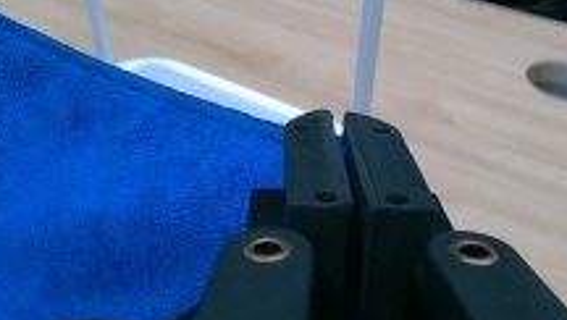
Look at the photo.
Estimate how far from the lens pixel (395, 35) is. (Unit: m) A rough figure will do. 0.42
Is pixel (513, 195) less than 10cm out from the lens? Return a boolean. false
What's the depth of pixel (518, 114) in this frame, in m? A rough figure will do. 0.34
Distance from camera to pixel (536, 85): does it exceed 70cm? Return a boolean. false
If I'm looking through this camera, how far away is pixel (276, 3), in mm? 454
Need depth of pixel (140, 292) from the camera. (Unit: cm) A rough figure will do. 15
